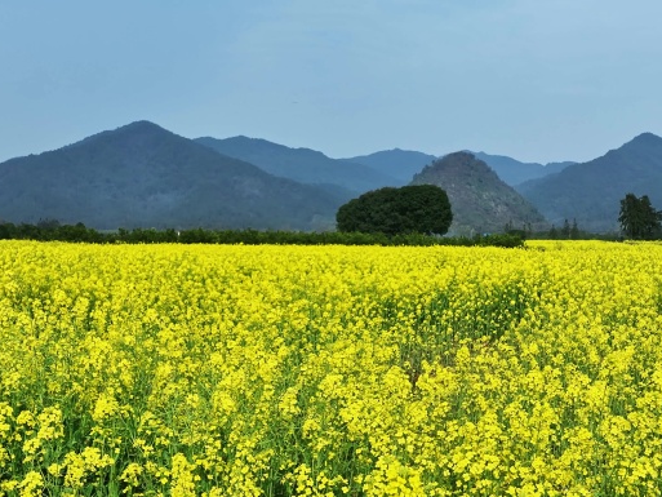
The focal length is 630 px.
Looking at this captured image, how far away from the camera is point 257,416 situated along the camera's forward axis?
6.12 meters

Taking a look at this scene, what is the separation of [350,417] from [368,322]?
6.66 meters

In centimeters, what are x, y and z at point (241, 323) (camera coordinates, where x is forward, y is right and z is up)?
(1153, -164, -138)

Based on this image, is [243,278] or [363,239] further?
[363,239]

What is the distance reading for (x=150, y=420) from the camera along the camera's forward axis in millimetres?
6207

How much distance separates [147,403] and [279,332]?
14.7ft

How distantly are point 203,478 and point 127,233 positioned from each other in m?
40.5

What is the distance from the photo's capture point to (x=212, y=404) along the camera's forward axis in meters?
6.39

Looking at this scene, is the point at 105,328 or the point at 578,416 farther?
the point at 105,328

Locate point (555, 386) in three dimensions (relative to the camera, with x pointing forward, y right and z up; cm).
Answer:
(702, 250, -154)

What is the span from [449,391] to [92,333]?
16.6ft

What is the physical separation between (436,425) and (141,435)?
3170 millimetres

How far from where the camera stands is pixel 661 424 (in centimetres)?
554

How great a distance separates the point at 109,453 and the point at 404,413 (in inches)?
117

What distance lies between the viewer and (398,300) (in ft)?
50.1

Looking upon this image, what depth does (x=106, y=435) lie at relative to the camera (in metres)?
5.95

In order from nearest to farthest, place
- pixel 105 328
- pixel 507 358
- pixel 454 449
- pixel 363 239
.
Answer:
1. pixel 454 449
2. pixel 507 358
3. pixel 105 328
4. pixel 363 239

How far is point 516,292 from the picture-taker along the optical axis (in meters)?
16.5

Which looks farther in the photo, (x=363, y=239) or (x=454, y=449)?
(x=363, y=239)

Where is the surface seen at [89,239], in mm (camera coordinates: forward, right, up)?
(42218, -16359, 606)

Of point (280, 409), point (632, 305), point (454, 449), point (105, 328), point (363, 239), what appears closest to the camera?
point (454, 449)

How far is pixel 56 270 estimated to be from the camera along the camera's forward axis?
56.8ft

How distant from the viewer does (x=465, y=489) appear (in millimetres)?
5494
